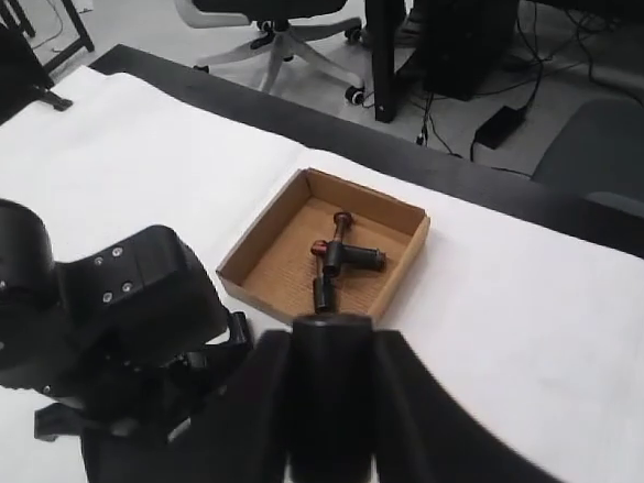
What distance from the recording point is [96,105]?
29.41 inches

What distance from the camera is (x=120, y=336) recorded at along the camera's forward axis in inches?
9.66

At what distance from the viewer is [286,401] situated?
0.341 ft

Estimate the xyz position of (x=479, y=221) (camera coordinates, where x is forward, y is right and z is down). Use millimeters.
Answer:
(558, 163, -21)

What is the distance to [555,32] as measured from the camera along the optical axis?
187.4cm

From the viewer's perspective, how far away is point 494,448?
0.075m

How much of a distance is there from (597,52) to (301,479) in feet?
6.677

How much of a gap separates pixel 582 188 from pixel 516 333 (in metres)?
0.558

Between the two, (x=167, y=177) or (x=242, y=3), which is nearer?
(x=167, y=177)

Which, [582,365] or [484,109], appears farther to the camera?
[484,109]

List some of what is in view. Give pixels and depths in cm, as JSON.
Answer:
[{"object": "cardboard box", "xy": [261, 266], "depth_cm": 55.3}, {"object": "black sleeve", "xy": [329, 420], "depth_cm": 10.6}]

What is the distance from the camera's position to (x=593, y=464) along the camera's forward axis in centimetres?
41.2

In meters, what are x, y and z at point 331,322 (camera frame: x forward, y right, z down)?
(0.109, 0.002, 0.016)

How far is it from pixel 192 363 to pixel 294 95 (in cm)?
154.8

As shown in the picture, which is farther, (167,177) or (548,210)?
(167,177)

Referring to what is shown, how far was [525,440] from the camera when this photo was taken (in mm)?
428

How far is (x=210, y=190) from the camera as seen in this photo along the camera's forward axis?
2.057 ft

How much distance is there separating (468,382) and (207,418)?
16.26 inches
